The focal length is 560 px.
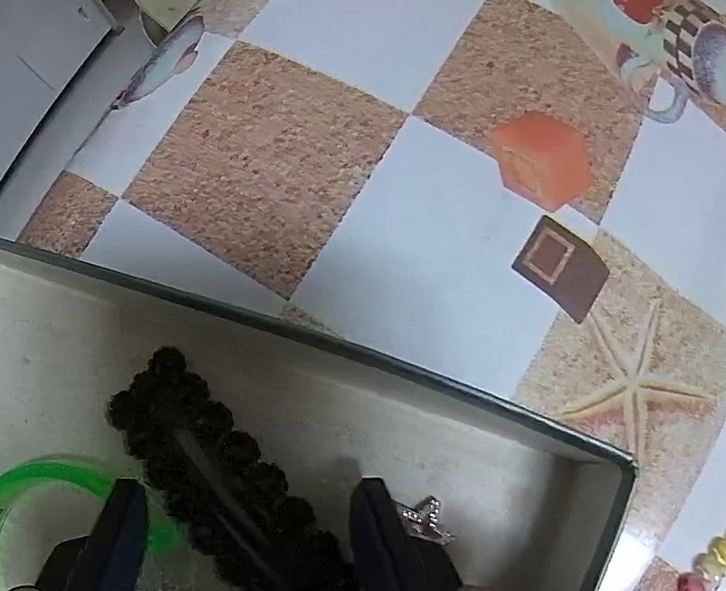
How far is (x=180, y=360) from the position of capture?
137 mm

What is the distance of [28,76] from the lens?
0.713 meters

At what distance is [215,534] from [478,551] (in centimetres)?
6.5

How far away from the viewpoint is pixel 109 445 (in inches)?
5.34

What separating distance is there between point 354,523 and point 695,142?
0.154m

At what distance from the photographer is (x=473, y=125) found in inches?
6.15

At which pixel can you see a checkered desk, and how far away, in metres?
[352, 9], 0.169 metres

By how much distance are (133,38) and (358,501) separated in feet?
3.214

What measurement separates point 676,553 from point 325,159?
149mm

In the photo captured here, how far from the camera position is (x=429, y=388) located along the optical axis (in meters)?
0.108

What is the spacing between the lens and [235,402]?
13.7cm

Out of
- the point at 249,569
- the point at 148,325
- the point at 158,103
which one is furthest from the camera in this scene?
the point at 158,103

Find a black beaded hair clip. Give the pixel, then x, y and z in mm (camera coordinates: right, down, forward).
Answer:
(234, 498), at (-30, 48, 124)

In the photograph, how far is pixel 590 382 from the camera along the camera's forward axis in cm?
13.9

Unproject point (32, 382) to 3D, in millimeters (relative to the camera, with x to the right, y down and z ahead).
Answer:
(-96, 25, 141)

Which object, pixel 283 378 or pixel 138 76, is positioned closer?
pixel 283 378

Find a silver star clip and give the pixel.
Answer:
[425, 521]

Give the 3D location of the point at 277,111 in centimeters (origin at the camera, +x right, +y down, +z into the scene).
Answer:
(-2.4, -5.6, 16.1)

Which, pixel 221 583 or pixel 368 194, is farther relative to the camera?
pixel 368 194

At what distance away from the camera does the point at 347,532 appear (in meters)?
0.129
